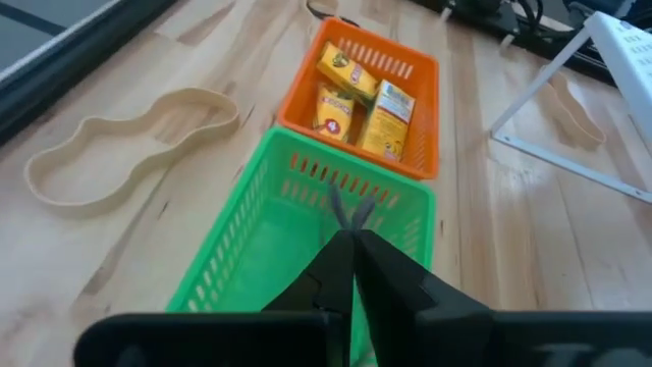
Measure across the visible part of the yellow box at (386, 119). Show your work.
Actual size ≈ 3.7 cm
Edges: (369, 113), (407, 128)
Size in pixels = sqrt((407 - 369)^2 + (128 - 113)^2) = 41 px
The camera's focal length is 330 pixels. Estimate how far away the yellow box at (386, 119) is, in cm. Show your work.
Depth = focal length * actual size / size in pixels = 330 * 3.7 / 41 = 29.8 cm
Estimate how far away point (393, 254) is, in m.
0.085
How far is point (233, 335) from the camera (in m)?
0.035
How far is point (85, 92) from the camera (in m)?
0.248
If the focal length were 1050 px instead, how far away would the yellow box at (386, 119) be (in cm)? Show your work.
Depth = focal length * actual size / size in pixels = 1050 * 3.7 / 41 = 94.8 cm
